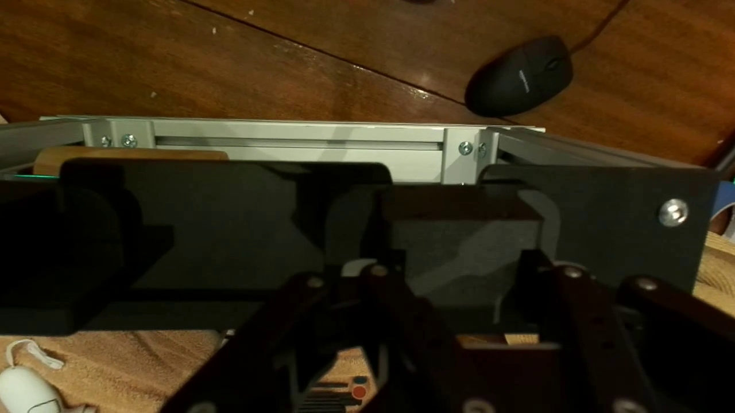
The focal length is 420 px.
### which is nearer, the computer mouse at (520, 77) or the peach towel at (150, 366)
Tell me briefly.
Closer: the computer mouse

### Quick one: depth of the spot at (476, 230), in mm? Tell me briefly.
Roughly 143 millimeters.

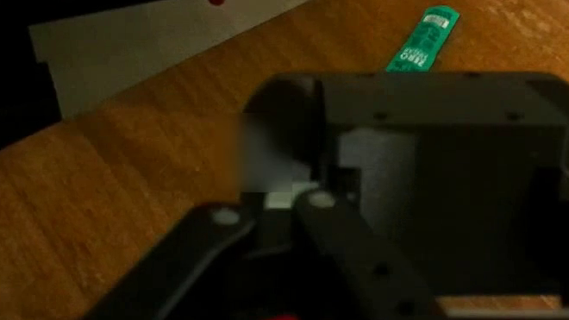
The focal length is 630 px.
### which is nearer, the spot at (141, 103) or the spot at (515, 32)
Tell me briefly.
Closer: the spot at (141, 103)

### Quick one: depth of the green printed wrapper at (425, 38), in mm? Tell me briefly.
Roughly 574 millimeters.

